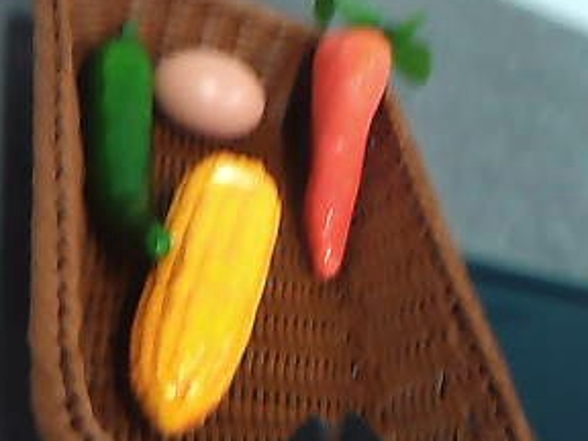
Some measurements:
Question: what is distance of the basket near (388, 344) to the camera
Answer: About 42.6 centimetres.

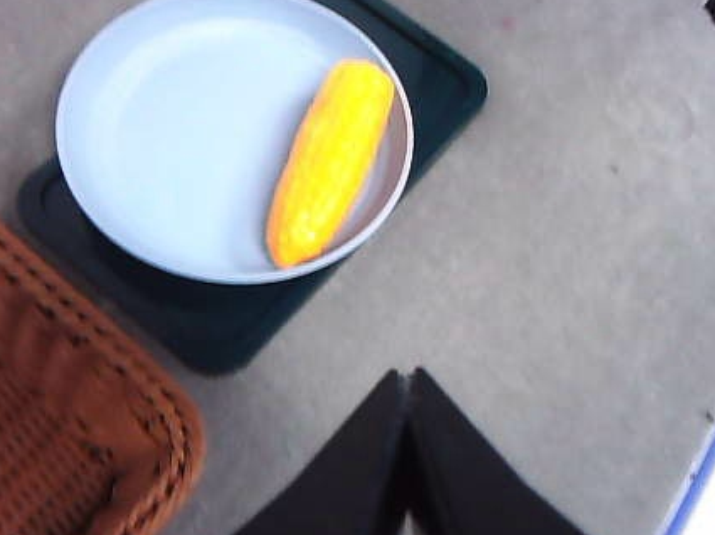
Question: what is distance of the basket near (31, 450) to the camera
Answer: About 36.8 centimetres.

